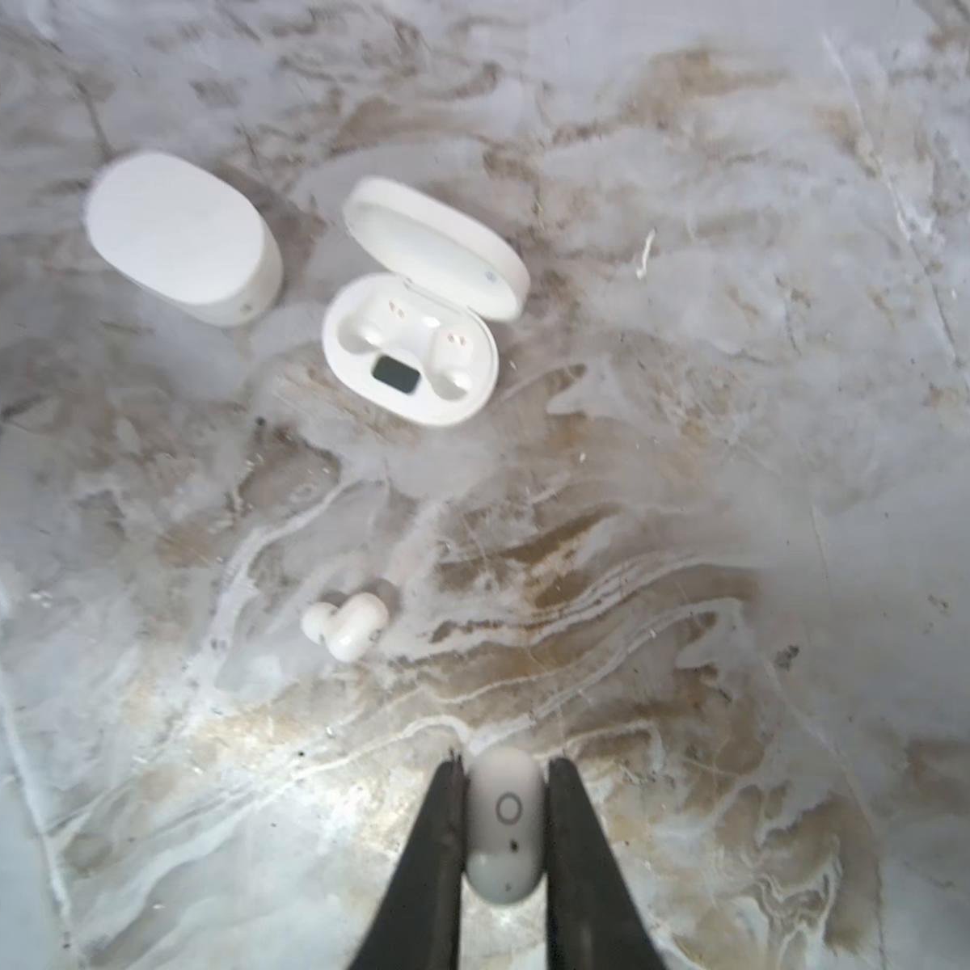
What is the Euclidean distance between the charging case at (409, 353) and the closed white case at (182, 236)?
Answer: 0.080 m
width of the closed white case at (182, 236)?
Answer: 0.041 m
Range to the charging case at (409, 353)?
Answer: 0.179 m
